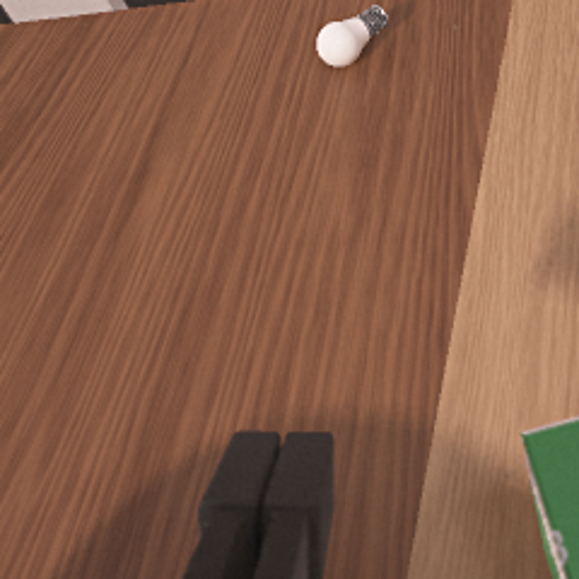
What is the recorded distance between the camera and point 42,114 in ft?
1.18

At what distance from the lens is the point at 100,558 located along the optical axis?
0.739 feet

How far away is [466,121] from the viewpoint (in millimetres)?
271

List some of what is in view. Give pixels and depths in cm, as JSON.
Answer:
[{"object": "bulb", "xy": [351, 37], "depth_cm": 29.8}]

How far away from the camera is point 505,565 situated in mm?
186
